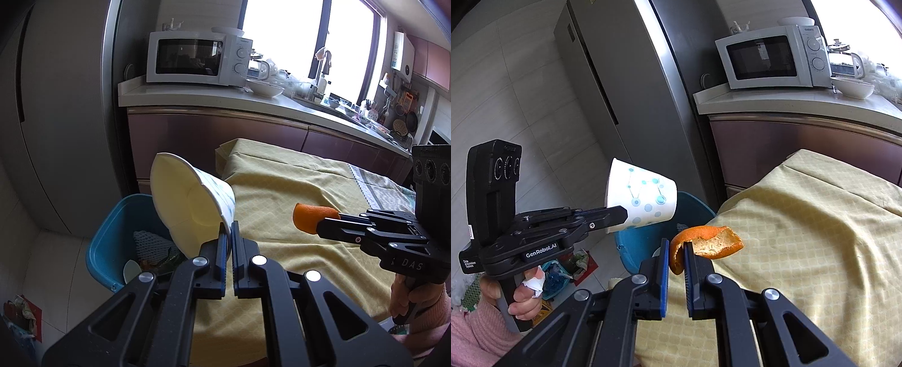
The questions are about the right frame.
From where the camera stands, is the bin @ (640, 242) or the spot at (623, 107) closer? the bin @ (640, 242)
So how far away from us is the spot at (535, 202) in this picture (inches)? 42.7 inches
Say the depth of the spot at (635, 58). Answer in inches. 23.3 inches
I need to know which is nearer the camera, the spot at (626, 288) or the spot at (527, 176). the spot at (626, 288)
